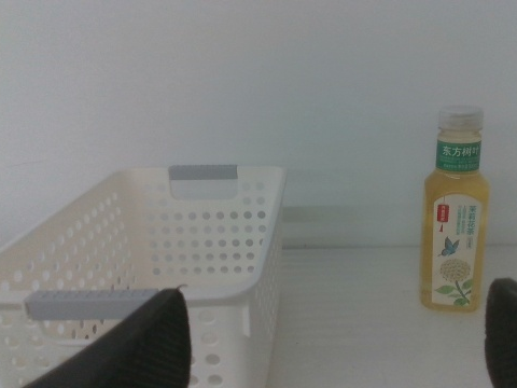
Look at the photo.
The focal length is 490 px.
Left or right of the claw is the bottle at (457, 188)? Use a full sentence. To grasp the bottle at (457, 188), the jaws have to slide right.
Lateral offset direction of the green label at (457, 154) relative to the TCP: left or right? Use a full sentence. To line up with the green label at (457, 154), the gripper must shift right.
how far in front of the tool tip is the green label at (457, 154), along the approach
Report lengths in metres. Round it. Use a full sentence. In the pointing direction, the distance still to close between the jaws and the green label at (457, 154) is 0.35 metres.
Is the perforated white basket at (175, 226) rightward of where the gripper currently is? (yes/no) No.
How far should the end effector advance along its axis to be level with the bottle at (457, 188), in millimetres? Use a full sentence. The fingertips would draw level with the bottle at (457, 188) after a forward move of 339 millimetres.
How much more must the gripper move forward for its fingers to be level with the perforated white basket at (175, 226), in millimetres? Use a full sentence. The remaining forward travel before the fingers are even with the perforated white basket at (175, 226) is 380 millimetres.
